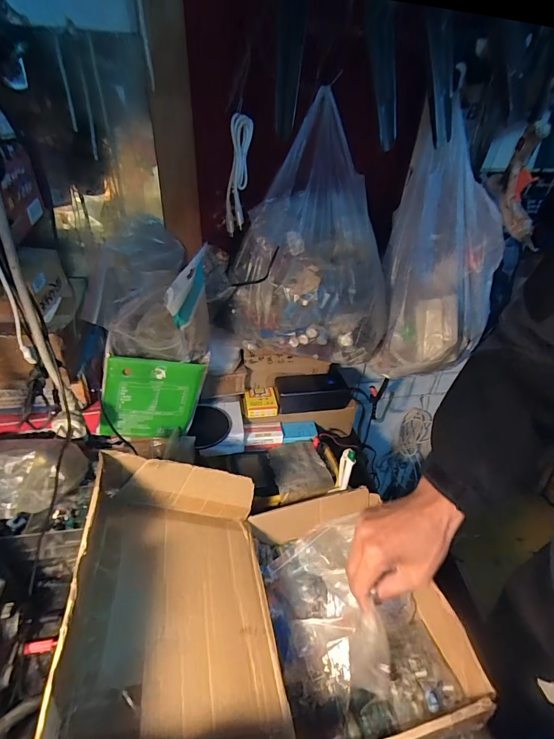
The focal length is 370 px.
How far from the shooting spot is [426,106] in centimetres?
51.2

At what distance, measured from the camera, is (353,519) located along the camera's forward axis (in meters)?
0.546

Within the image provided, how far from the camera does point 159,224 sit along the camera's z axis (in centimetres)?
58.5

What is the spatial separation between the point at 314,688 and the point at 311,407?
39.2 centimetres

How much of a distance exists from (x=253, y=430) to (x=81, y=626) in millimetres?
391

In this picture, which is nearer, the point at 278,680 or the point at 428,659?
the point at 278,680

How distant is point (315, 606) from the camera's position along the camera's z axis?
466 mm

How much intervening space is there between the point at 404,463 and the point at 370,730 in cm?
73.7

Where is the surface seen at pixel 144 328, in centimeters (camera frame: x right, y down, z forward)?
(-16.9, -5.2, 47.3)

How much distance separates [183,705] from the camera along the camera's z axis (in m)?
0.303

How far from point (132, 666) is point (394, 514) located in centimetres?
28.3

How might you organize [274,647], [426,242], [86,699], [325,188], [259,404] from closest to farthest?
[86,699]
[274,647]
[325,188]
[426,242]
[259,404]

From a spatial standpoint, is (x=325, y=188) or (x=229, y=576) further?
(x=325, y=188)

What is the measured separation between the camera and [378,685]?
0.357 m

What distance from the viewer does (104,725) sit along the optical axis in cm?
26.8

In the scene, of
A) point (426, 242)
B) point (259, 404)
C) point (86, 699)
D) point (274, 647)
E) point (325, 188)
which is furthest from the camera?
point (259, 404)

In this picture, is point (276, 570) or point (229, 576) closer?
point (229, 576)

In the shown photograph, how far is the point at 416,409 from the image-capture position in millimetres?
940

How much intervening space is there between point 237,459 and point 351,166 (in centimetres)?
46.8

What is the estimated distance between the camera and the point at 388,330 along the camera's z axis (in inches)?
22.24

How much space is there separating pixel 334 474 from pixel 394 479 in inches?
22.19

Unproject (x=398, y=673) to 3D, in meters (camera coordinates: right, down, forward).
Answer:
(0.130, 0.326, 0.398)

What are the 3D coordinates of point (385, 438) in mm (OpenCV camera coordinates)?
(285, 182, 973)
